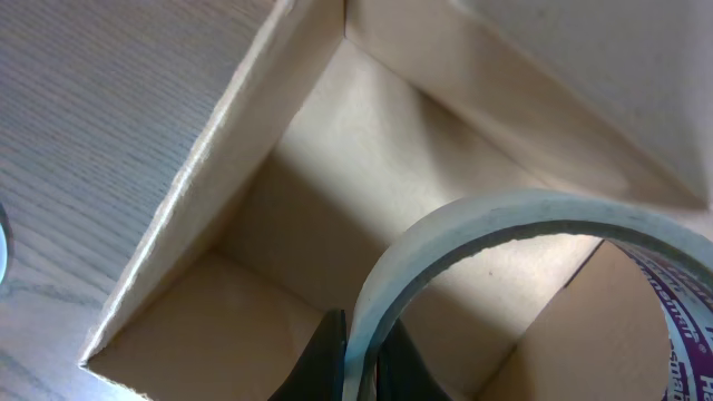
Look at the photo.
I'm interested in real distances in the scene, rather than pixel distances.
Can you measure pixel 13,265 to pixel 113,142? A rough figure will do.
9 centimetres
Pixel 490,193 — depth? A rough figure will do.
20 centimetres
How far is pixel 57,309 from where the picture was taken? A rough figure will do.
20 centimetres
